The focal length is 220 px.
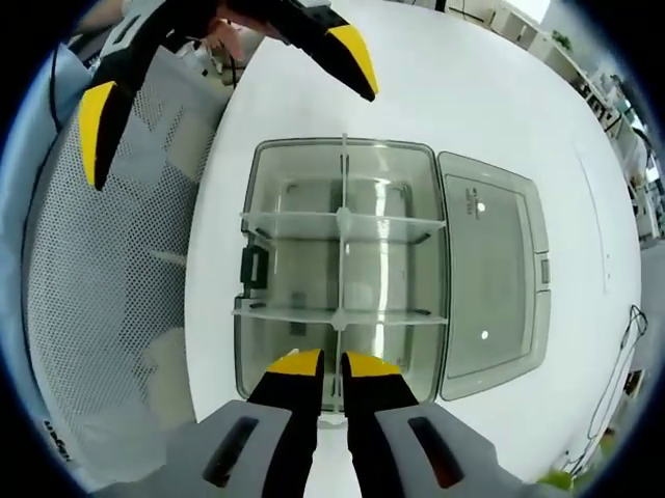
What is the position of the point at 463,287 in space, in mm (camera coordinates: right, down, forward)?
(84, 22, 122)

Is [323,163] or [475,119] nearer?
[323,163]

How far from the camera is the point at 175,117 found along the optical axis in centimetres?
15.3

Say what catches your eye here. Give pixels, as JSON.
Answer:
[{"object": "clear divider", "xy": [342, 187]}]

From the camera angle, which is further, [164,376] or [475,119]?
[475,119]

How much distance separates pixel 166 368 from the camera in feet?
0.493

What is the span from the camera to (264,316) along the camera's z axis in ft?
0.346

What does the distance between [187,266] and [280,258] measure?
89 mm

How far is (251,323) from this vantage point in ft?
0.410

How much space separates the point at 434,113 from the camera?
17.6cm

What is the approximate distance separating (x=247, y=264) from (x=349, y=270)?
70mm

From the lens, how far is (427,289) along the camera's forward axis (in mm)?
131

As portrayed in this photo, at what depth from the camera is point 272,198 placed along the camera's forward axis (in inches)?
6.39

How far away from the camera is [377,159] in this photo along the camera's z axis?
0.450 feet

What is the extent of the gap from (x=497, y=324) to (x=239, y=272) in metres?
0.198

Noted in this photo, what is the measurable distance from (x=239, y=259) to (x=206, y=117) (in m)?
0.178

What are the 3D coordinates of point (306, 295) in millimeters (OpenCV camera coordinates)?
(-19, 30, 153)
